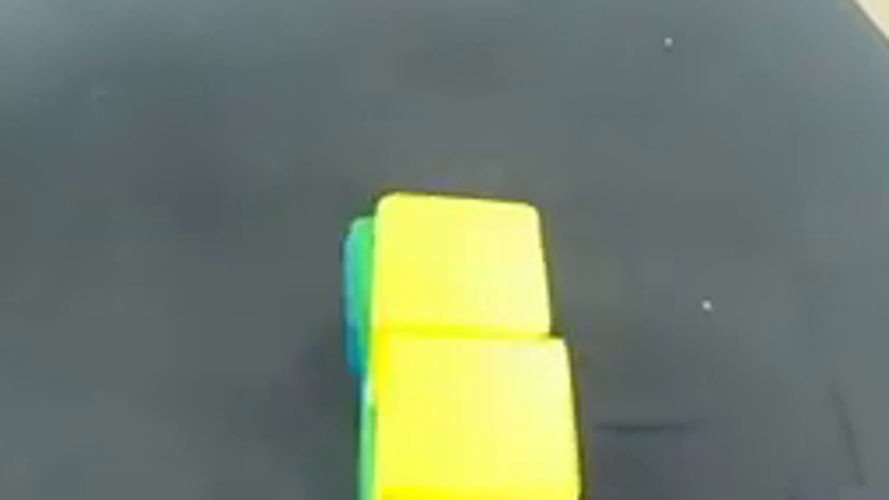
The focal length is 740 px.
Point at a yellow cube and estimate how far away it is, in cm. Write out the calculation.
Position in the image: (477, 480)
Edges: (376, 447), (575, 447)
Span in the image = 575 - 376 = 199 px
Real span: about 3.0 cm
Depth = focal length * real span / span in the image = 740 * 3.0 / 199 = 11.2 cm
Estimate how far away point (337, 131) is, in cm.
27.9
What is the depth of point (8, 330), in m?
0.220
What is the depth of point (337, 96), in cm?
29.2
